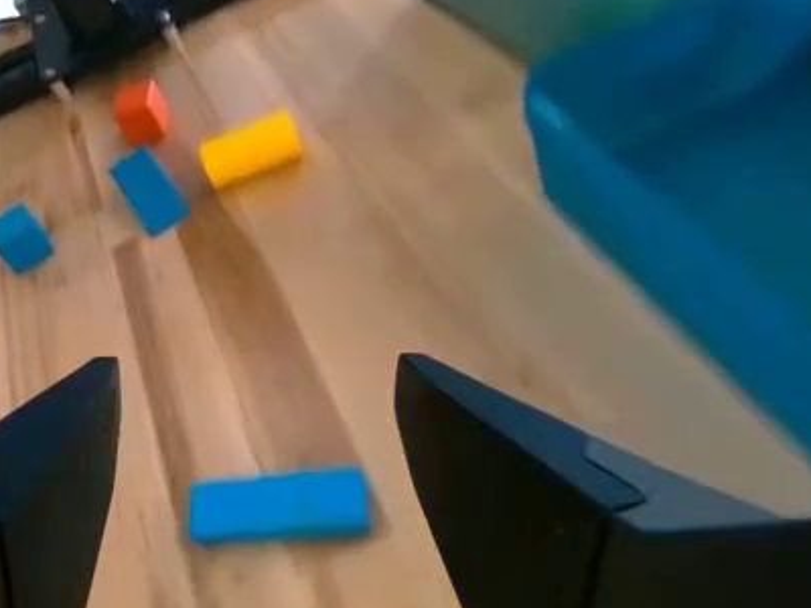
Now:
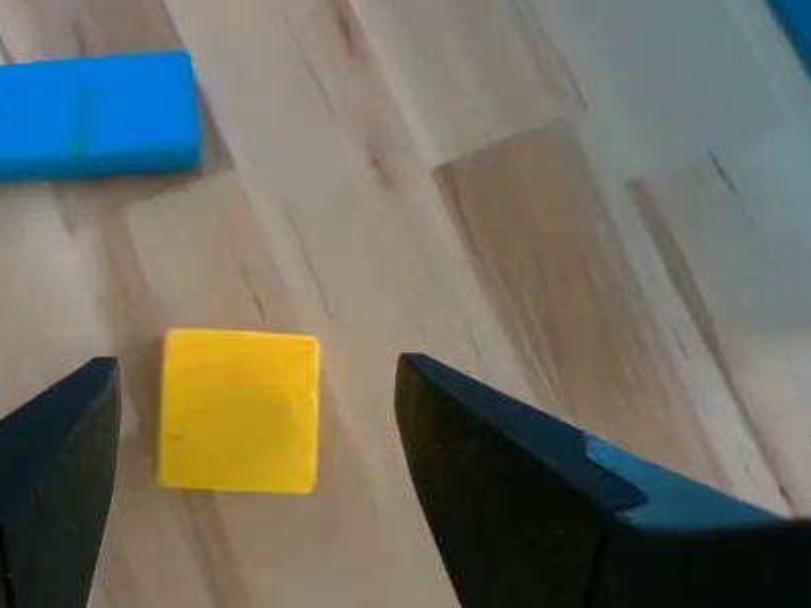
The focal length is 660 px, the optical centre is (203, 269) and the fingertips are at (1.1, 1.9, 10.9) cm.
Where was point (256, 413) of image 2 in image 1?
out of view
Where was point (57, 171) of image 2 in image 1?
[290, 535]
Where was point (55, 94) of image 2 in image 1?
[289, 492]
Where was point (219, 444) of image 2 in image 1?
out of view
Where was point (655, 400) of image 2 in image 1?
out of view
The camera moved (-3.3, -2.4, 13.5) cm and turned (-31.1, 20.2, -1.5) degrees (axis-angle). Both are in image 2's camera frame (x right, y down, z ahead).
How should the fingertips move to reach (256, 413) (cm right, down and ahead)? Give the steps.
Same point in image 1: out of view, so can't triangulate
Estimated depth ≈ 14.0 cm
Right of the camera = (x - centre x) * depth / focal length = (256 - 203) * 14.0 / 660 = 1.1 cm
Down from the camera = (y - centre y) * depth / focal length = (413 - 269) * 14.0 / 660 = 3.1 cm
Offset = (right, down, depth) - fingertips = (1.1, 3.1, 14.0) - (1.1, 1.9, 10.9) = (0.0, 1.2, 3.1) cm
Between the fingers? no
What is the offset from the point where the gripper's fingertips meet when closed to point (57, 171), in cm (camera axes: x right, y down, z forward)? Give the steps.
Same point in image 1: (290, 535)
Lens distortion: small, but the parallax is too slight for a reliable depth
Estimated depth ≈ 15.5 cm
Right of the camera = (x - centre x) * depth / focal length = (57 - 203) * 15.5 / 660 = -3.4 cm
Down from the camera = (y - centre y) * depth / focal length = (171 - 269) * 15.5 / 660 = -2.3 cm
Offset = (right, down, depth) - fingertips = (-3.4, -2.3, 15.5) - (1.1, 1.9, 10.9) = (-4.5, -4.2, 4.6) cm
Between the fingers? no
